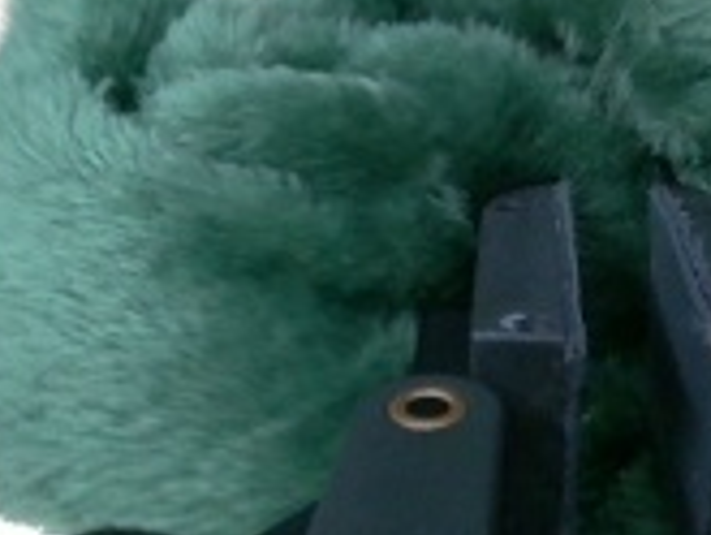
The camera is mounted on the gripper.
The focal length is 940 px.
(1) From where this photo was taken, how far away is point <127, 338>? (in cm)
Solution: 9.3 centimetres.
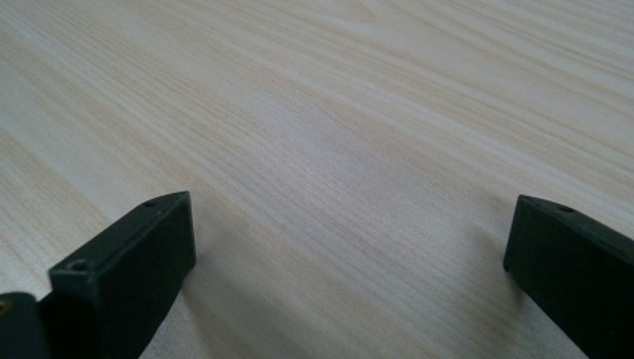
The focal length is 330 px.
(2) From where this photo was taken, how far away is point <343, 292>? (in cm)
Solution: 9.4 centimetres.
